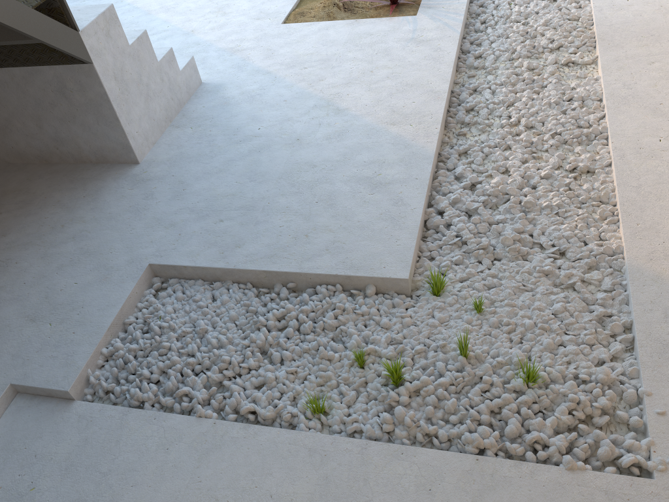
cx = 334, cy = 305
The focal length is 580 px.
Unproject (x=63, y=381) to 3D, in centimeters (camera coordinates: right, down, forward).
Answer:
(-105, 29, 223)

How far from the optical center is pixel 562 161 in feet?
9.40

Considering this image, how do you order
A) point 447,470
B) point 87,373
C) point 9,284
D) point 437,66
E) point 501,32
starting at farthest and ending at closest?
point 501,32, point 437,66, point 9,284, point 87,373, point 447,470

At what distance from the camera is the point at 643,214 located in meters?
2.45

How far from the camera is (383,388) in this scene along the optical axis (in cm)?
208

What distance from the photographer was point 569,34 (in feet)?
12.2

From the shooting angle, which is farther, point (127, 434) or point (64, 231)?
point (64, 231)

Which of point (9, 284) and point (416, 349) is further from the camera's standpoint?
point (9, 284)

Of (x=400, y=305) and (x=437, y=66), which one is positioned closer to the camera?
(x=400, y=305)

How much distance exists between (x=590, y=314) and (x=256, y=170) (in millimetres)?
1776

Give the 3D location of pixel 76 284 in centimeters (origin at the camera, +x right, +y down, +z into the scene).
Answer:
(-117, -9, 262)

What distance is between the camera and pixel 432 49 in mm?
3666

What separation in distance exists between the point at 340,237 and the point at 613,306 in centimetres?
114

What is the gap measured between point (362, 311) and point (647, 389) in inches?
40.9

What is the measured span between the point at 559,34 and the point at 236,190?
240cm

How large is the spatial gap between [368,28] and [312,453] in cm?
323

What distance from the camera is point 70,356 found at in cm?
231

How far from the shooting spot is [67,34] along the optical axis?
8.73 ft

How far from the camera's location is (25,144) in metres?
3.35

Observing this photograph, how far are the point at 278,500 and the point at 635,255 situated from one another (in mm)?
1669

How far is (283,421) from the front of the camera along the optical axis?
205 cm

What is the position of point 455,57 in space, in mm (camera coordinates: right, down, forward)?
(749, -1531, 3567)

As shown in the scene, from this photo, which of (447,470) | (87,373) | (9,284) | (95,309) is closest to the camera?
(447,470)
